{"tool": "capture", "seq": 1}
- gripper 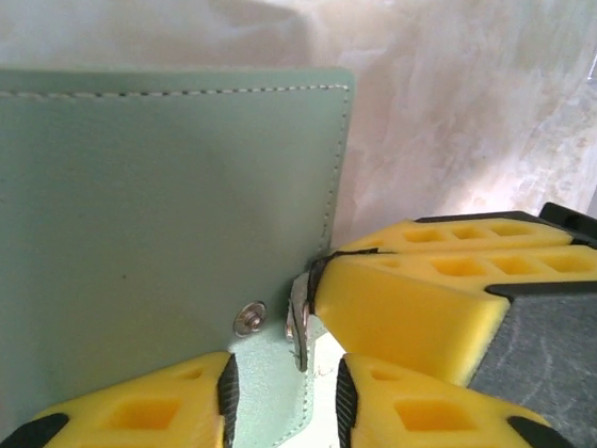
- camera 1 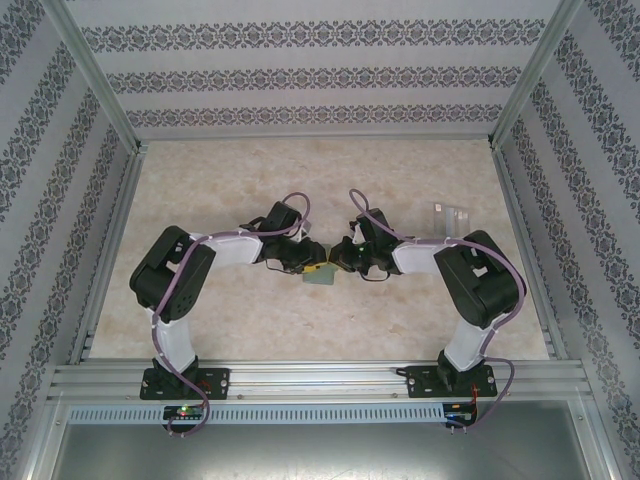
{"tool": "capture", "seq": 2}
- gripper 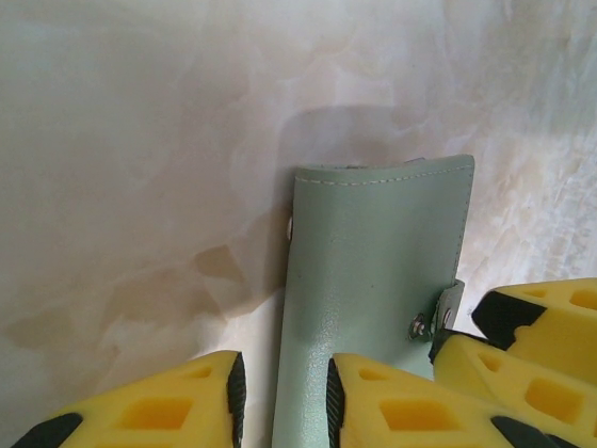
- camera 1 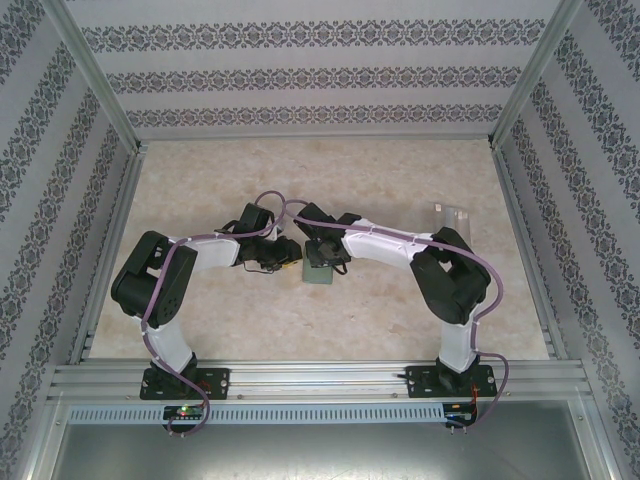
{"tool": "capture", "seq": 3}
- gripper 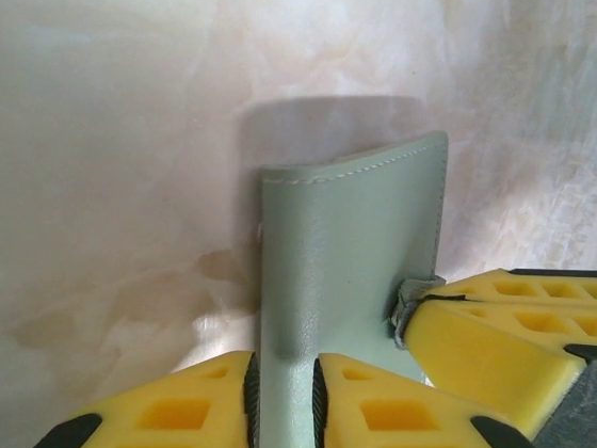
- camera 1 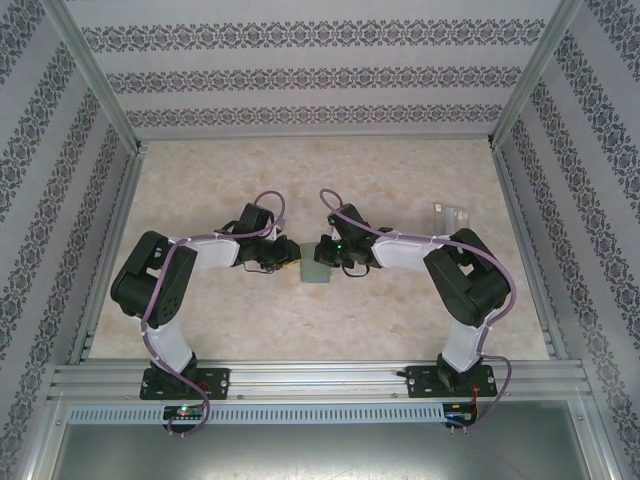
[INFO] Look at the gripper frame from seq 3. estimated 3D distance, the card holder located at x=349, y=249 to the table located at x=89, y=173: 6.1 centimeters
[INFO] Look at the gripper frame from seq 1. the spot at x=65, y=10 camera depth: 6.0 centimeters
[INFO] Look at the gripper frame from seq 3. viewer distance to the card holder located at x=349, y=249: 10.4 centimeters
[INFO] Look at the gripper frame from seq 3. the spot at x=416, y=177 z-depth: 11.9 centimeters
